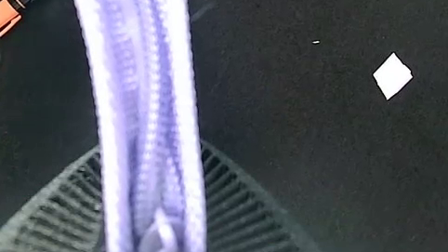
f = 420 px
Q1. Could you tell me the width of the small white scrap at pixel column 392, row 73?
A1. 0.023 meters

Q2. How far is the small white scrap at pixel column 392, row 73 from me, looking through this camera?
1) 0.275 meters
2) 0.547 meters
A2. 1)

